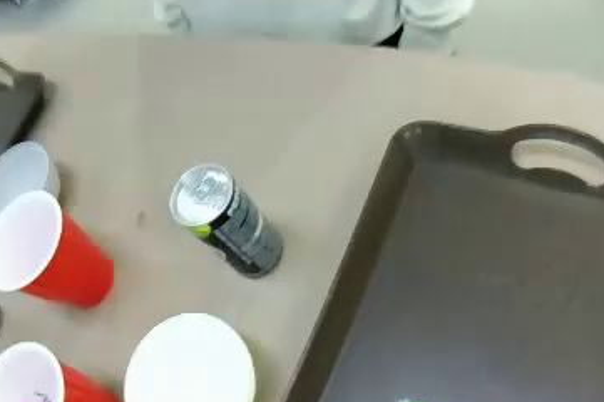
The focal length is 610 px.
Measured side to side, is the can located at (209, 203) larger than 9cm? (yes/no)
No

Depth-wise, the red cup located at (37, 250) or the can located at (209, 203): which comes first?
The can

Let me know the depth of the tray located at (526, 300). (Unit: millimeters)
Roughly 413mm

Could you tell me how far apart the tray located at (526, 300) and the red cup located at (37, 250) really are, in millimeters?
Roughly 419mm

